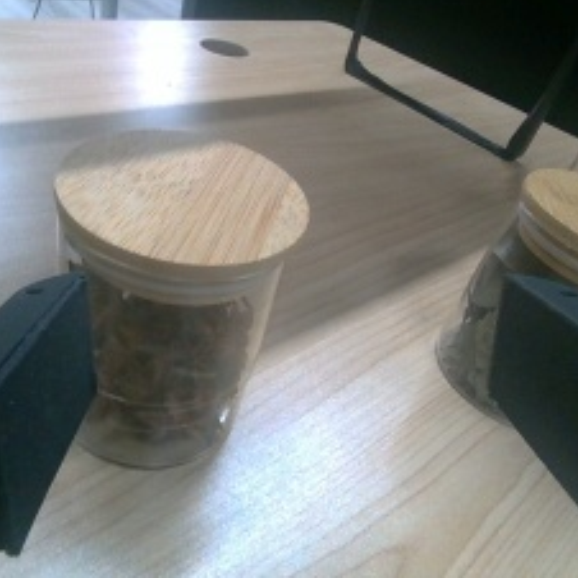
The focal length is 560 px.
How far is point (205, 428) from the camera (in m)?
0.17
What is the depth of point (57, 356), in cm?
8.5
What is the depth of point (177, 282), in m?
0.13
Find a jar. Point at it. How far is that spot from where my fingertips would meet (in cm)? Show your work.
Where the fingertips would meet: at (292, 308), depth ≈ 11.4 cm
Jar: at (182, 213), depth ≈ 13.7 cm
Forward = object depth − fingertip depth = 13.7 − 11.4 = 2.3 cm
Right of the fingertips ≈ -2.5 cm
Down from the fingertips ≈ -2.2 cm
Distance = √(forward² + right² + down²) = √(2.3² + (-2.5)² + (-2.2)²) = 4.0 cm
